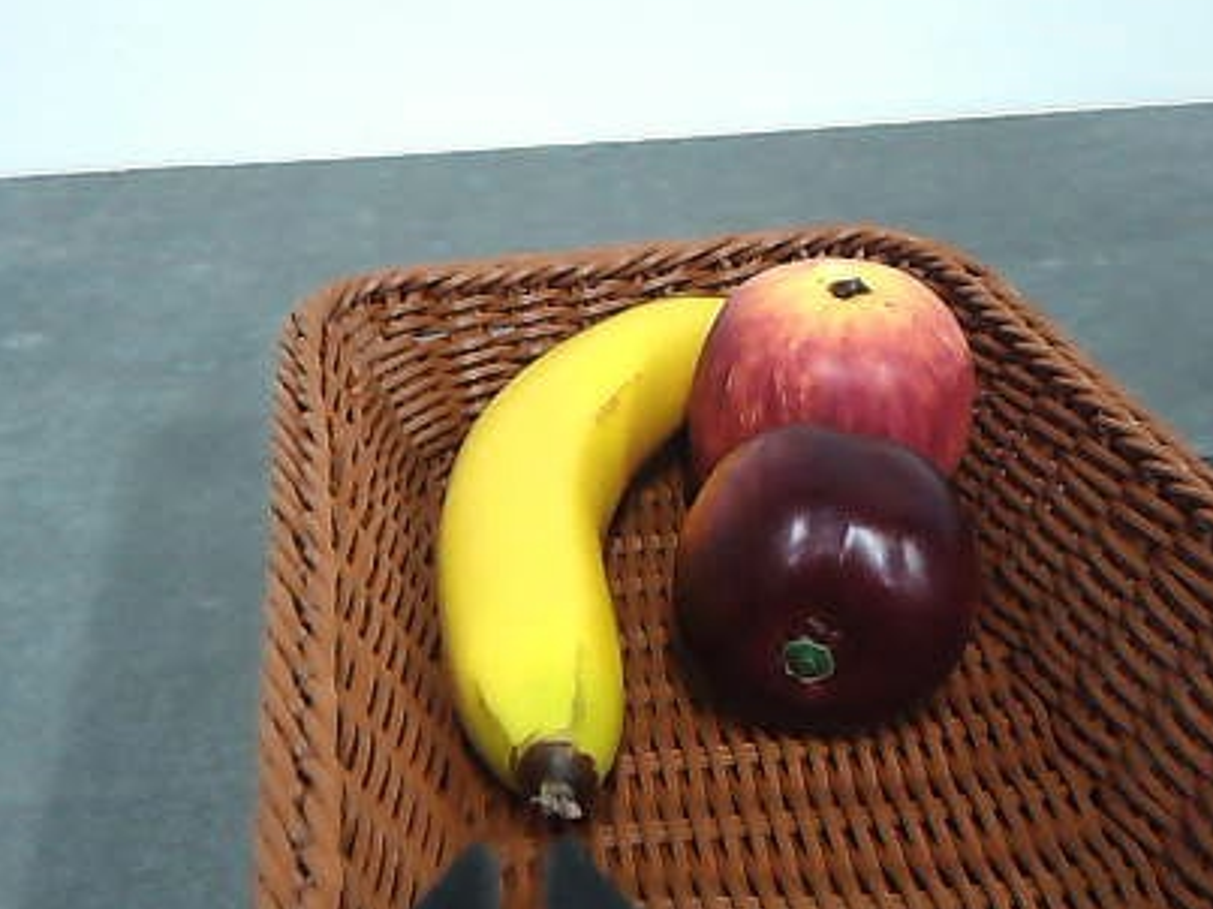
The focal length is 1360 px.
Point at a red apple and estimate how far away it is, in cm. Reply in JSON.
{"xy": [832, 359], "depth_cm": 31.6}
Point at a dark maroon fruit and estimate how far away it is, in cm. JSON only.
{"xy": [823, 576], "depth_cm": 27.0}
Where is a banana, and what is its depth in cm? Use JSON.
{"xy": [537, 525], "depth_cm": 29.9}
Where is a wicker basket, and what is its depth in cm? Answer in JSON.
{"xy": [1163, 738], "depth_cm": 26.5}
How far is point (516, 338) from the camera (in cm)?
39.7
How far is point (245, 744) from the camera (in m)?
0.316
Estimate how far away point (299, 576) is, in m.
0.264
